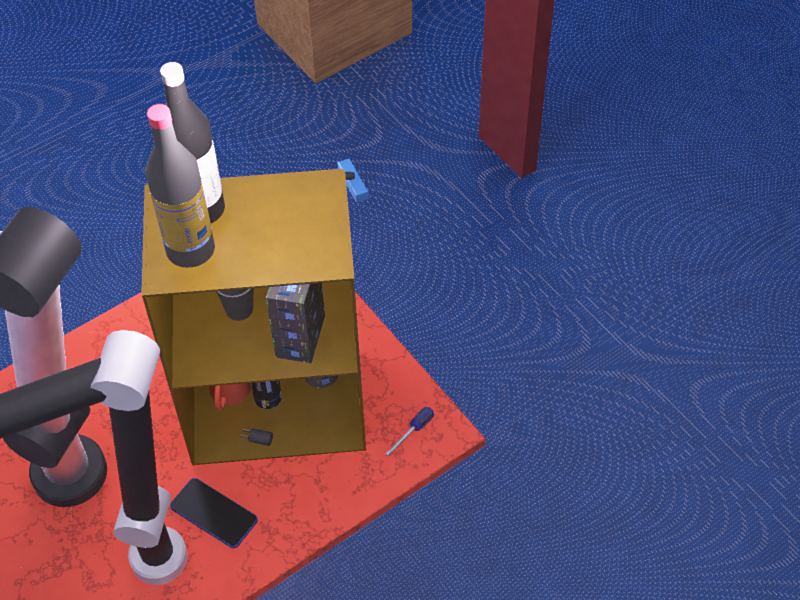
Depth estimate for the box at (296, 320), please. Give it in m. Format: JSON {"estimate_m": 2.13}
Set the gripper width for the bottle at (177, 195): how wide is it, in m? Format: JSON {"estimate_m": 0.07}
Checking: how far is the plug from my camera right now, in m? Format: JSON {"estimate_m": 2.43}
